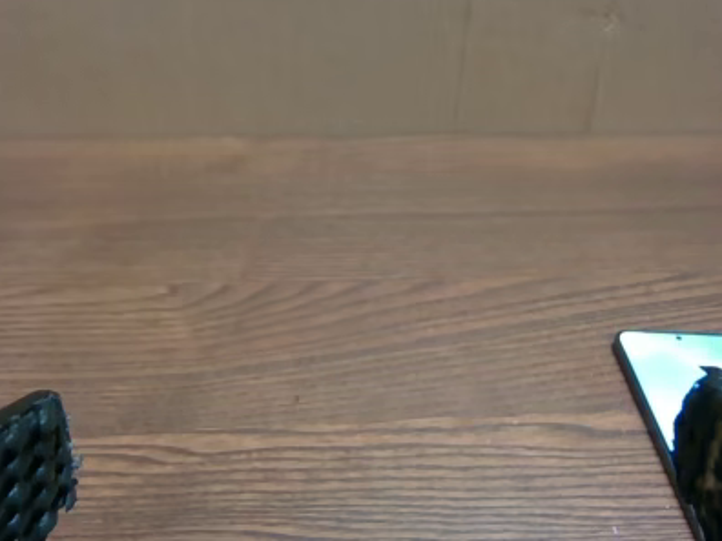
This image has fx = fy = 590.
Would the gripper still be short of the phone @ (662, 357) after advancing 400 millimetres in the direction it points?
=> nope
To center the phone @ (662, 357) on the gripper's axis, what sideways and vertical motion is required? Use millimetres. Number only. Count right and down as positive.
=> [+171, +146]
